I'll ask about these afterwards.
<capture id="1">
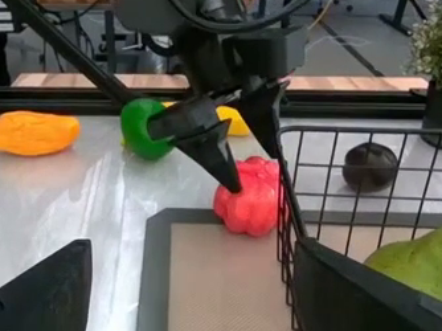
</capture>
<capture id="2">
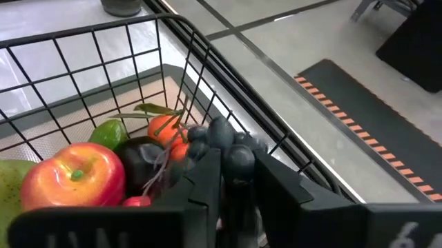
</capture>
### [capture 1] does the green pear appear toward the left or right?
right

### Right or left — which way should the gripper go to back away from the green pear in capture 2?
right

